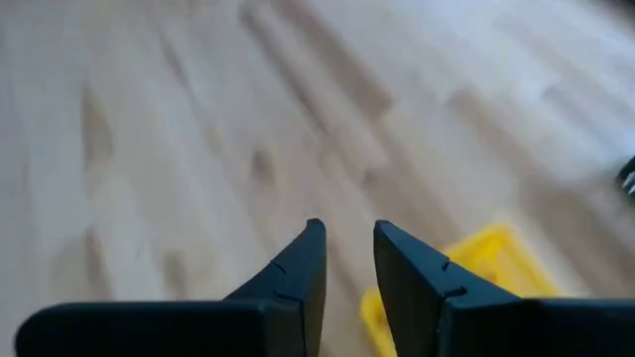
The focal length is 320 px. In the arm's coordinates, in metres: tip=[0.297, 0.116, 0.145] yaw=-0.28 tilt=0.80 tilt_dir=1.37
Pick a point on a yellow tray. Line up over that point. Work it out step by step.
Yellow tray: pixel (490, 253)
Going straight down, the gripper lands at: (353, 288)
Offset right in the image ~ 0.099 m
Offset up in the image ~ 0.020 m
Image right, in the arm's axes = (cos(yaw), sin(yaw)) = (cos(-0.28), sin(-0.28)) = (0.961, -0.276)
Image up, in the arm's axes = (-sin(yaw), cos(yaw)) = (0.276, 0.961)
Move = offset right * image right + offset up * image up = 0.099 * (0.961, -0.276) + 0.020 * (0.276, 0.961) = (0.101, -0.008) m
Target = tip + move = (0.297, 0.116) + (0.101, -0.008) = (0.398, 0.108) m
Length of the move = sqrt(0.101**2 + (-0.008)**2) = 0.101 m
Lined up before moving (within 0.02 m)? 0.101 >= 0.02, so no
